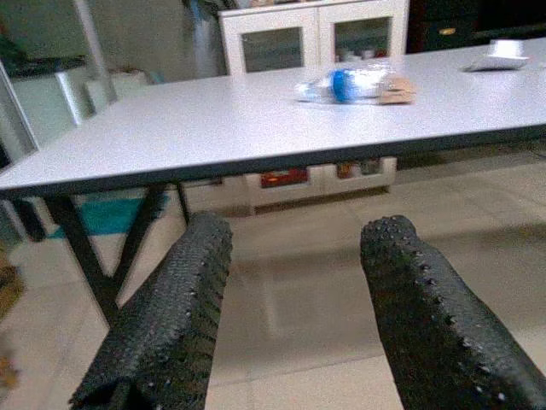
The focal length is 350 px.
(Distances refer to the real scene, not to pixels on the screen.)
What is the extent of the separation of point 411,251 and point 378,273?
1.7 centimetres

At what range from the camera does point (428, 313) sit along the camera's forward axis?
6.6cm

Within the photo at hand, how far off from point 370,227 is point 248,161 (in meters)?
0.33

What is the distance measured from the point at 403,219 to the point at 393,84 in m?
0.61

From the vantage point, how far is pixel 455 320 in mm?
61

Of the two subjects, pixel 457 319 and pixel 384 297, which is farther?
pixel 384 297

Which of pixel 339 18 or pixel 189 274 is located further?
pixel 339 18

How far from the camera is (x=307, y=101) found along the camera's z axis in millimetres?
611

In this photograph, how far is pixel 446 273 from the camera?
71mm

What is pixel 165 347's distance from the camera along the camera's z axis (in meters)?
0.06

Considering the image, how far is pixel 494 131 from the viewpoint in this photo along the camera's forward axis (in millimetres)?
430

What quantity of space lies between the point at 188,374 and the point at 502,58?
2.753 ft

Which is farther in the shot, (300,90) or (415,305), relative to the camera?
(300,90)

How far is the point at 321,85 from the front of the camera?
0.61 metres

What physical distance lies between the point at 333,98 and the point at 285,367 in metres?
0.69

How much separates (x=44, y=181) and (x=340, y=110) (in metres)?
0.42

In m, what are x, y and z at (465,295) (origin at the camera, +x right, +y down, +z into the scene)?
(0.037, 0.018, 0.066)

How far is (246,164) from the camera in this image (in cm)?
42.5

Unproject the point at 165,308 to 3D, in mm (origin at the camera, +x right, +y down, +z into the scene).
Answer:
(-19, 20, 63)

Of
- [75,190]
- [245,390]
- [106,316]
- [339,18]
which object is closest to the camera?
[75,190]

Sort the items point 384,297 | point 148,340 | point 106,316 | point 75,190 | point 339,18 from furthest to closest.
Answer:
1. point 339,18
2. point 106,316
3. point 75,190
4. point 384,297
5. point 148,340

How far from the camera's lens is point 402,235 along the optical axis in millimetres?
88

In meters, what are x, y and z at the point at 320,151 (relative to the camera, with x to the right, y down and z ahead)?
(0.058, -0.061, 0.426)
